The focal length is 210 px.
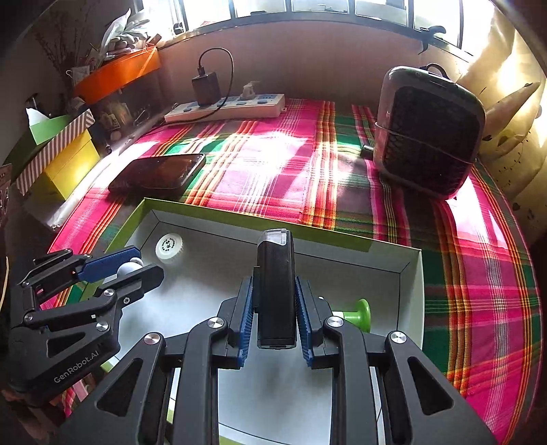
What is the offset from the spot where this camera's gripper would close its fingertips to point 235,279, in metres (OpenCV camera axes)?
(-0.029, 0.002, 0.029)

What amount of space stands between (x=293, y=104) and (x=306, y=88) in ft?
0.294

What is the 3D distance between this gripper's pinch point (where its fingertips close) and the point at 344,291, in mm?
55

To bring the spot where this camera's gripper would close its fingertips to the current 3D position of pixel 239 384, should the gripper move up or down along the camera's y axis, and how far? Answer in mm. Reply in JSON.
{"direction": "down", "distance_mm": 66}

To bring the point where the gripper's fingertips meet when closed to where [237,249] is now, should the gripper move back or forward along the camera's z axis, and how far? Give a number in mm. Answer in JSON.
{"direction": "forward", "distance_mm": 45}

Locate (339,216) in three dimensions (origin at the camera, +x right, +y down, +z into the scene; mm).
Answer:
(62, -12, 188)

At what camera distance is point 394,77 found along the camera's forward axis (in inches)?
5.26

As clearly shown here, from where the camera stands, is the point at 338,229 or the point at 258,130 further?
the point at 258,130

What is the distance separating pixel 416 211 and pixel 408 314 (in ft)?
0.401

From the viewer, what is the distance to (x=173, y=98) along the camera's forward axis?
1.636ft

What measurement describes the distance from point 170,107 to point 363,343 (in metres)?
0.700

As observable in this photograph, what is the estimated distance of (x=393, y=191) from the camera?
0.202 meters

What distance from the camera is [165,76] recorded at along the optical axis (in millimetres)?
439

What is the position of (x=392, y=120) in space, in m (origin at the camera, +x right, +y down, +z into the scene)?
(0.116, -0.105, 0.158)

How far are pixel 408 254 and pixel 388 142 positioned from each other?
0.120 metres

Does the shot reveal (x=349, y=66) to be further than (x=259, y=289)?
Yes

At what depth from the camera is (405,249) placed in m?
0.122

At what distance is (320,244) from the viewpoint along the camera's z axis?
147mm

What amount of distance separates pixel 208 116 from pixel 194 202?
0.791 ft

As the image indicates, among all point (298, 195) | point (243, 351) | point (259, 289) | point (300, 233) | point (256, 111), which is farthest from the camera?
point (256, 111)

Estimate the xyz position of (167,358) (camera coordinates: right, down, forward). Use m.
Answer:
(-0.040, 0.049, 0.061)

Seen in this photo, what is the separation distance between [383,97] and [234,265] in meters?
0.214

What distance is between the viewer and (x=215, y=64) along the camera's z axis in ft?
1.324

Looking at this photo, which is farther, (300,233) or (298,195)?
(298,195)

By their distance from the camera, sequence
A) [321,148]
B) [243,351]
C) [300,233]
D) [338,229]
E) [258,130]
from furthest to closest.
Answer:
[258,130]
[321,148]
[338,229]
[300,233]
[243,351]

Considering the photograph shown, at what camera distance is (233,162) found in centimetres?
25.5

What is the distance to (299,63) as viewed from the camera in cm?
36.6
